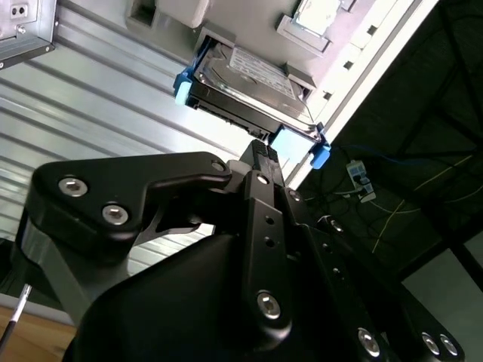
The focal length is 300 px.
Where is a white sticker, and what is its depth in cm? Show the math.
Pixel: (244, 62)
Opposite edges: (232, 56), (292, 87)
Apparent span = √((292 - 232)² + (87 - 56)²) = 68 px
Physical span ≈ 6.1 cm
Distance = focal length · physical span / apparent span = 300 · 6.1 / 68 = 26.9 cm
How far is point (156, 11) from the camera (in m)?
0.266
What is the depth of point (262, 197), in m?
0.111
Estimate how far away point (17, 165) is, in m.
0.425
